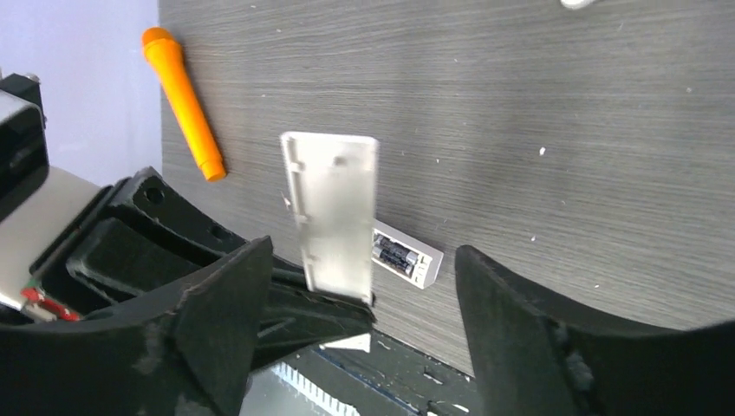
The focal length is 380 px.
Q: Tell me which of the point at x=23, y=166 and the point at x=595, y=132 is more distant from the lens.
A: the point at x=595, y=132
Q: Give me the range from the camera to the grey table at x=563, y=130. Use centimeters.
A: 24.8cm
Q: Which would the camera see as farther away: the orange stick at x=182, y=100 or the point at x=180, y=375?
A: the orange stick at x=182, y=100
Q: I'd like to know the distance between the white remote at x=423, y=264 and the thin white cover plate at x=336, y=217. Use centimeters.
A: 18.2cm
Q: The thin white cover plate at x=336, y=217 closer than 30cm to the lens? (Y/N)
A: Y
